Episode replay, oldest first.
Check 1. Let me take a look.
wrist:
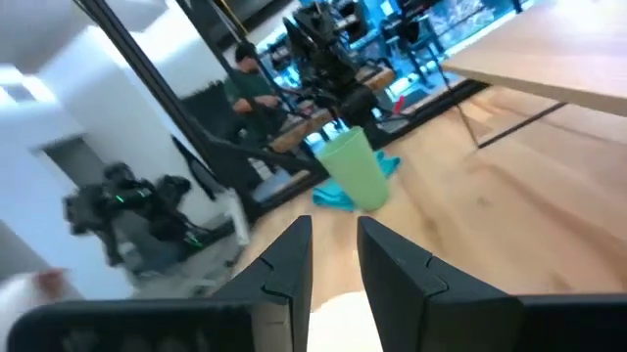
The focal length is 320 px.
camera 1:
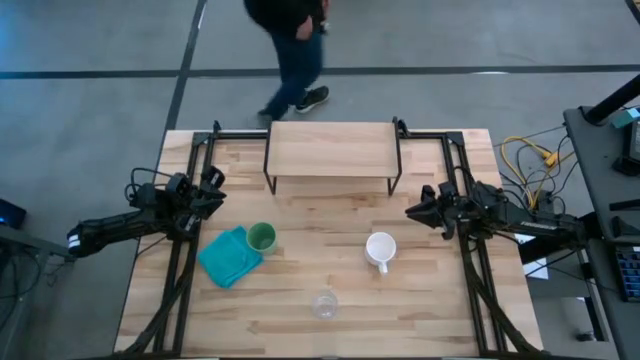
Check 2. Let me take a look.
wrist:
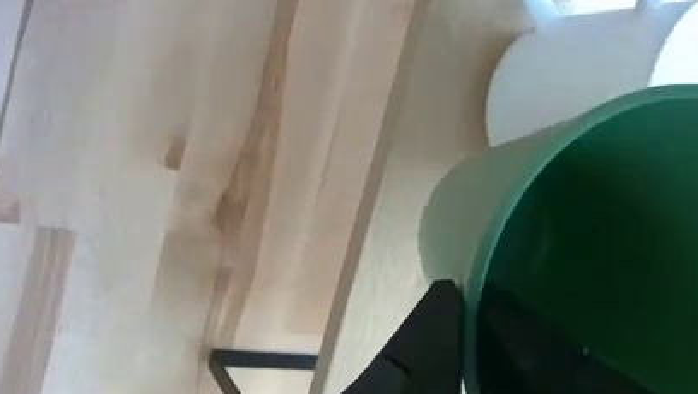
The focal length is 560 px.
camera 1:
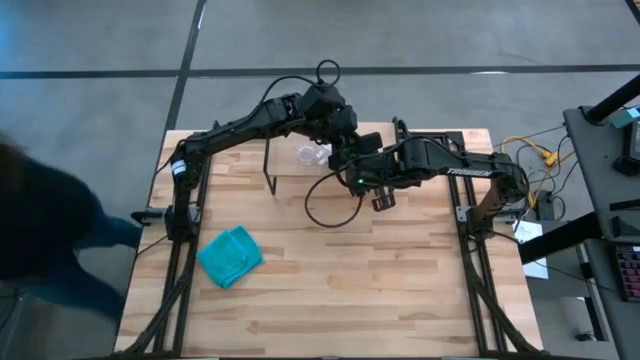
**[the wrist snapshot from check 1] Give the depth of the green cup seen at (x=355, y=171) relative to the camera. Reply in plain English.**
The distance from the camera to the green cup seen at (x=355, y=171) comes out to 491 mm.

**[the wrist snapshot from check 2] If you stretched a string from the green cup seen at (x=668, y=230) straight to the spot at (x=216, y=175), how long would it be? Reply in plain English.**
The actual distance between the green cup seen at (x=668, y=230) and the spot at (x=216, y=175) is close to 274 mm.

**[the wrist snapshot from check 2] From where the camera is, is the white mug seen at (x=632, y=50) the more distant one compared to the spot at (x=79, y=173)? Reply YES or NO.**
NO

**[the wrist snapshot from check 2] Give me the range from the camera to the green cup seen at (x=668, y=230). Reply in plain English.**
The z-distance from the camera to the green cup seen at (x=668, y=230) is 133 mm.

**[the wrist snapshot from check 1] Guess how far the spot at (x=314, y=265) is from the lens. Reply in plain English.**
The estimated depth of the spot at (x=314, y=265) from the camera is 486 mm.

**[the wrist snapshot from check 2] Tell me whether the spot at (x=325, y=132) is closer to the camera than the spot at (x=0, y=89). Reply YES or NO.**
NO

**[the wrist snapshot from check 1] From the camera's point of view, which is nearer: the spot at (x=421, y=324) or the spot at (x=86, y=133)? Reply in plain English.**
Comparing how far the spot at (x=421, y=324) and the spot at (x=86, y=133) are from the camera, the nearer is the spot at (x=421, y=324).

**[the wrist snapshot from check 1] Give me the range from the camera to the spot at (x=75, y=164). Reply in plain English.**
The photo places the spot at (x=75, y=164) at a depth of 3707 mm.

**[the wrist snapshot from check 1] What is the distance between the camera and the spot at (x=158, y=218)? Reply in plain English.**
The camera depth at the spot at (x=158, y=218) is 865 mm.

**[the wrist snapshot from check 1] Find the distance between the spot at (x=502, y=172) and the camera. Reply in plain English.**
The spot at (x=502, y=172) lies at roughly 410 mm from the camera.

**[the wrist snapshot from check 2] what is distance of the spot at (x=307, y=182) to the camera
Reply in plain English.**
The estimated depth of the spot at (x=307, y=182) from the camera is 380 mm.

